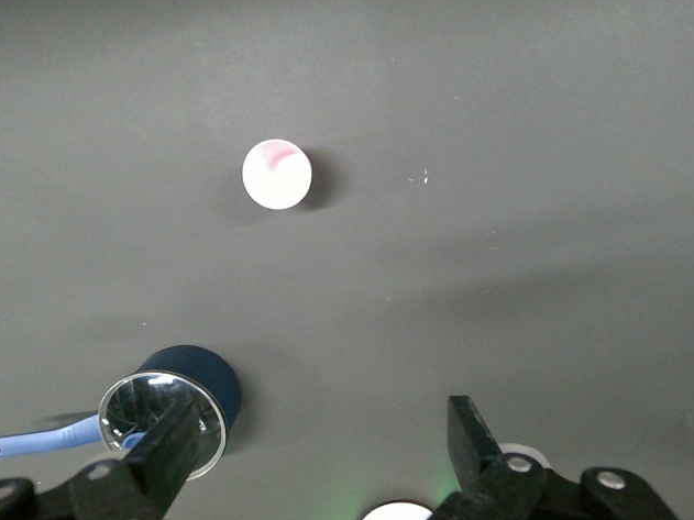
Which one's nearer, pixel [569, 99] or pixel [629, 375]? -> pixel [569, 99]
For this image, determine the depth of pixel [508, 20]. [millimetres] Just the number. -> 489
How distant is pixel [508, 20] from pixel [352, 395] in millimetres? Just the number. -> 530
